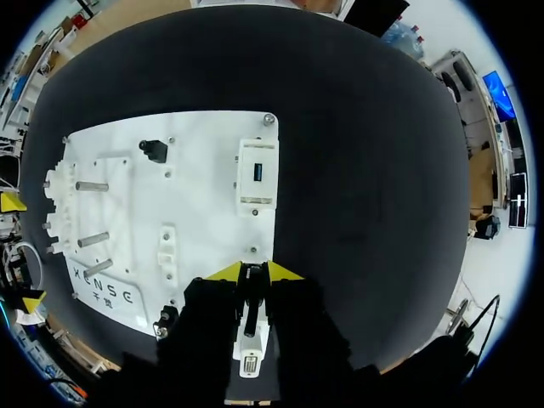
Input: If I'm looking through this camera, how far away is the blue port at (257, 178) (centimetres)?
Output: 13 centimetres
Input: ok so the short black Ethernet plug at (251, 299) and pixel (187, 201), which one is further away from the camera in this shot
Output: Pixel (187, 201)
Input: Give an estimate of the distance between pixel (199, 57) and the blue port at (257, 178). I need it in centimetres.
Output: 16 centimetres
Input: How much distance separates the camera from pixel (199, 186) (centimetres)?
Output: 14 centimetres
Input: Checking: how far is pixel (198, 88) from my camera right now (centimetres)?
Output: 15 centimetres
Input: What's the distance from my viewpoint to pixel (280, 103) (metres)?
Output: 0.15 metres
